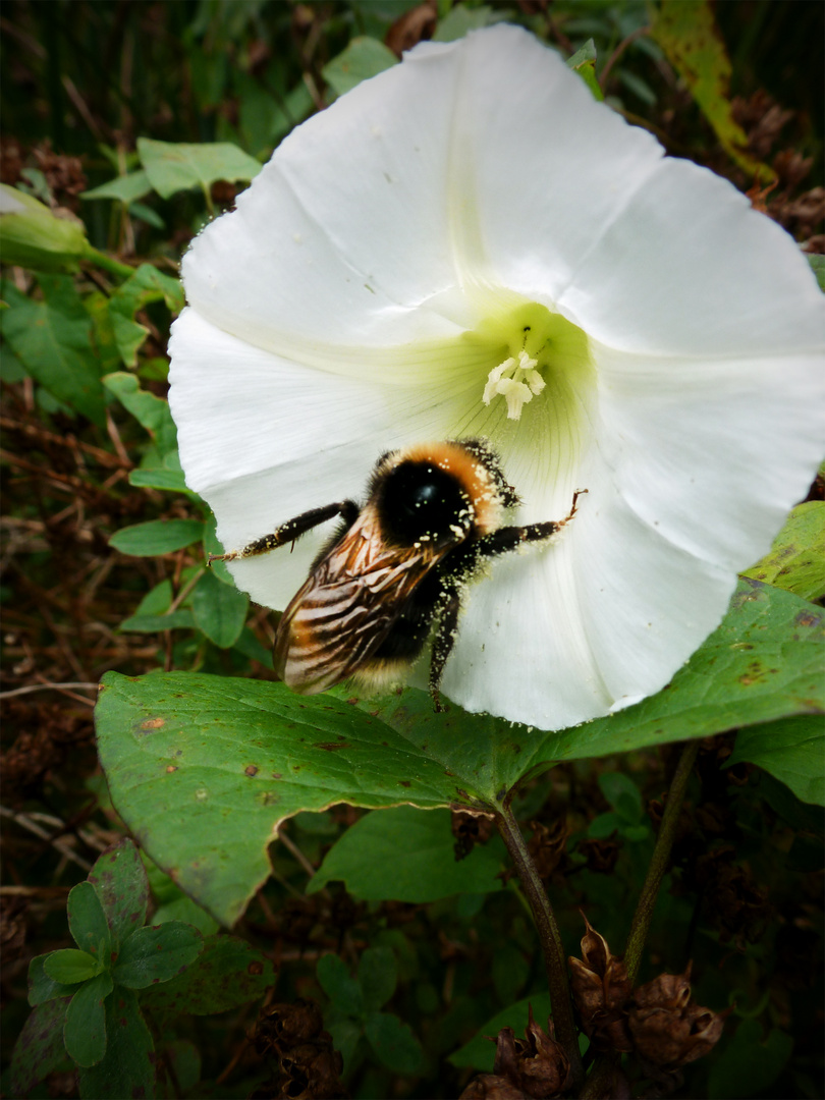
Q1. From the camera, how far is the green leaf near (242, 772)? In centimeters, please. Round it.
A1. 9 cm

Q2. If you stretched a string from the bumblebee near (395, 567) straight to the large green leaf near (408, 860), how long would it be? In centimeters, please. Round it.
A2. 4 cm

Q3. Looking at this photo, what's the depth of the bumblebee near (395, 567)? In centimeters, please. Round it.
A3. 9 cm

Q4. How much distance separates the camera from the large green leaf near (408, 860)? In centimeters, please. Round it.
A4. 11 cm

Q5. Please report the distance between the lens and the surface at (752, 278). In centimeters, please. Round it.
A5. 8 cm

Q6. Which sits closer to the camera, the surface at (729, 118) or the surface at (197, 416), in this frame?
A6. the surface at (197, 416)

